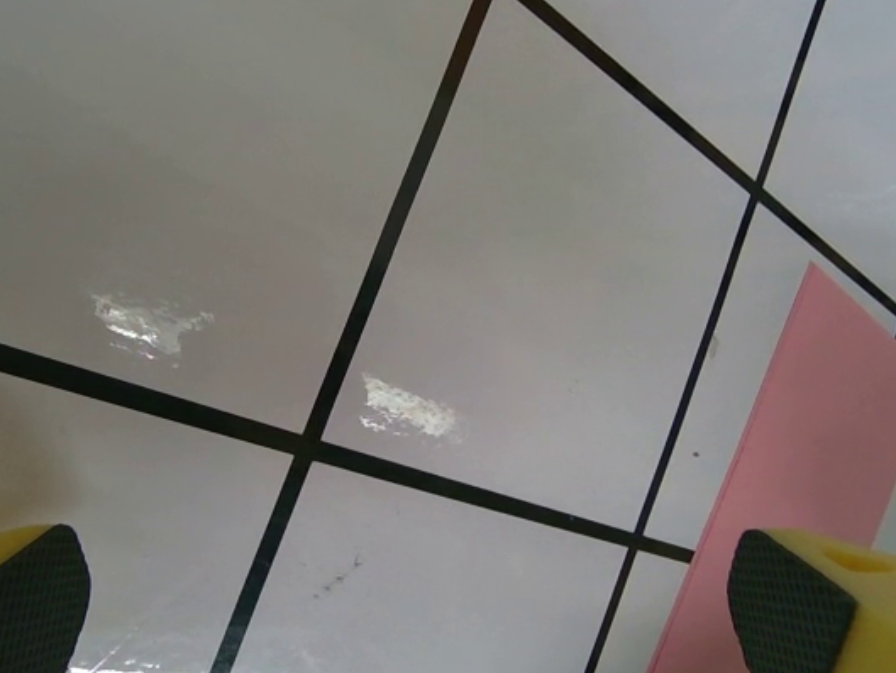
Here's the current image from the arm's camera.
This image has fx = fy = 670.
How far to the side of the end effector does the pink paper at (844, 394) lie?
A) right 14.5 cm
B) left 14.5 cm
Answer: A)
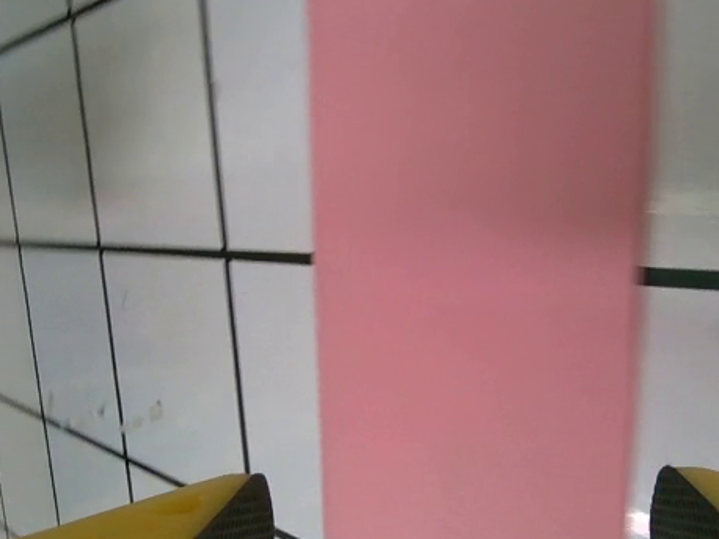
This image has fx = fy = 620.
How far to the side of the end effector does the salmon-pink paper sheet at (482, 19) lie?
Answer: Right 0.5 cm
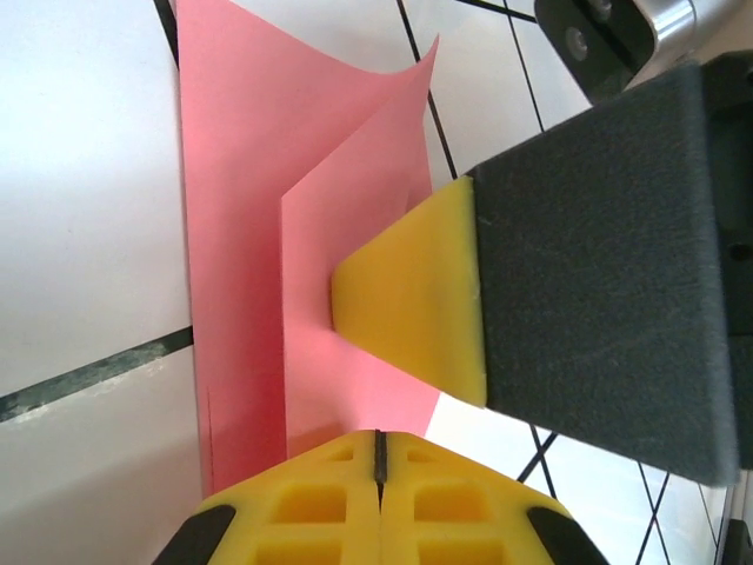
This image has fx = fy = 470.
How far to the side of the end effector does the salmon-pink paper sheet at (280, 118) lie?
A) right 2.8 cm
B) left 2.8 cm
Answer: B)
